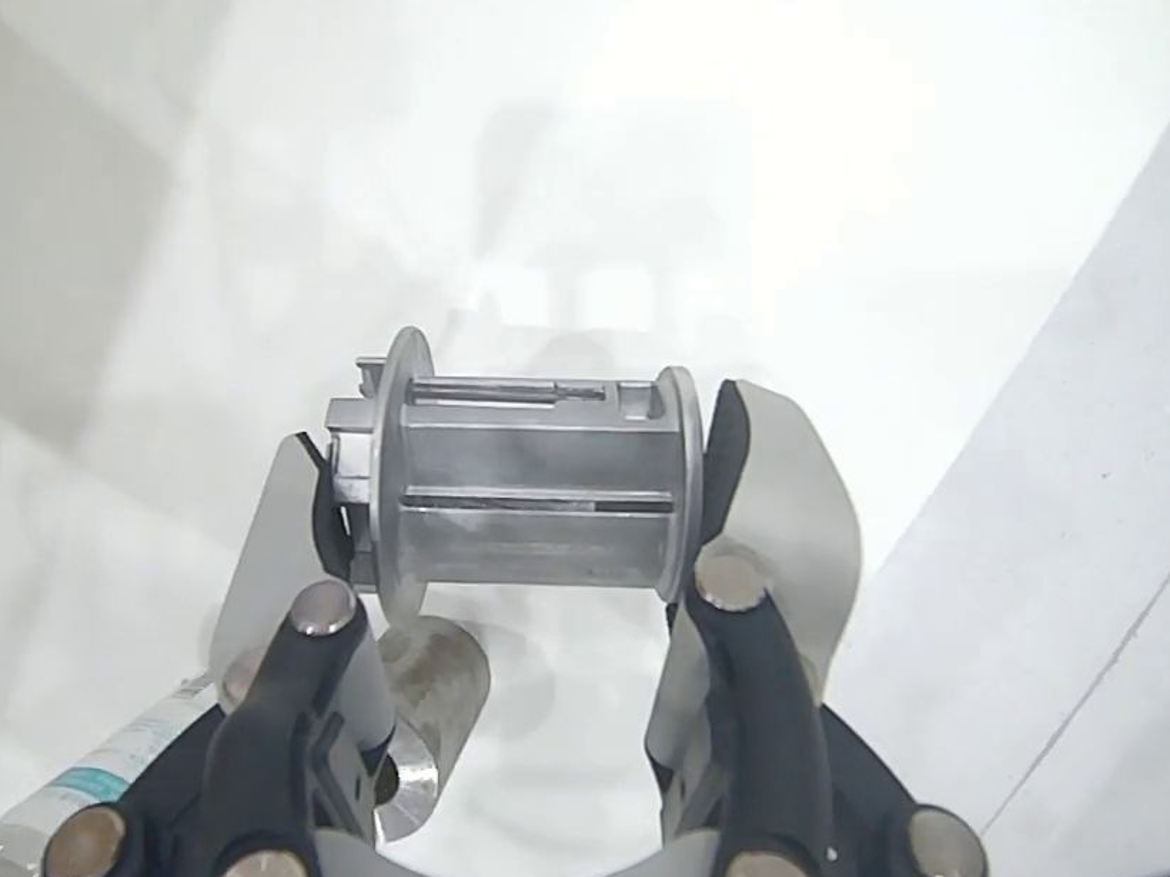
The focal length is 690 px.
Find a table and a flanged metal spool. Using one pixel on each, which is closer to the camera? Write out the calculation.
Table: pixel (657, 6), depth ≈ 16.7 cm
Flanged metal spool: pixel (544, 508), depth ≈ 10.9 cm
Depths: 10.9 < 16.7
Closer to the camera: flanged metal spool
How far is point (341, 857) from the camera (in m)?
0.064
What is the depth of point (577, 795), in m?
0.207
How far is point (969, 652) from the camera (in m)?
0.726
